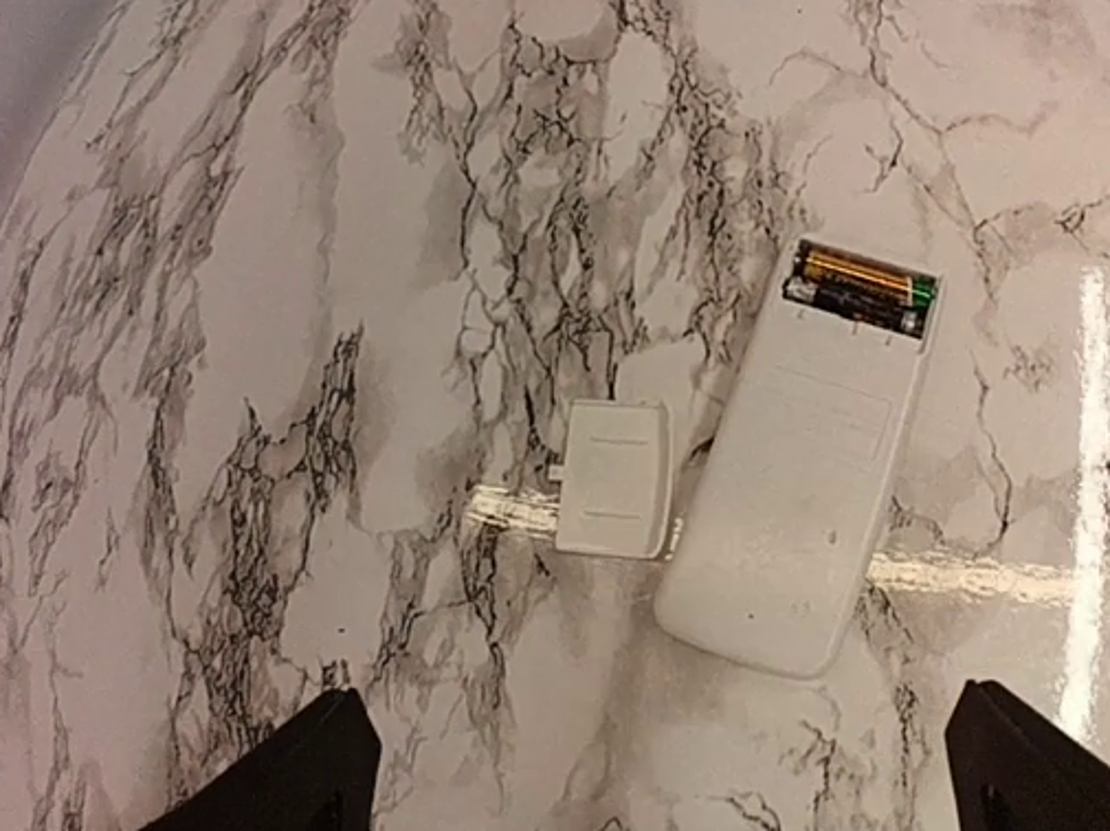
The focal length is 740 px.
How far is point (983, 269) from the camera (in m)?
0.23
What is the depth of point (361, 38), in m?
0.32
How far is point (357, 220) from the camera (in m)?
0.28
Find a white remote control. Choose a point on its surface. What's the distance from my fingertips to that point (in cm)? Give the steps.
Where the fingertips would meet: at (661, 737), depth ≈ 9.3 cm
White remote control: at (763, 579), depth ≈ 19.6 cm
Ahead = object depth - fingertip depth = 19.6 - 9.3 = 10.3 cm
Right of the fingertips ≈ 2.9 cm
Down from the fingertips ≈ 0.9 cm
Straight-line distance = √(ahead² + right² + down²) = √(10.3² + 2.9² + 0.9²) = 10.7 cm
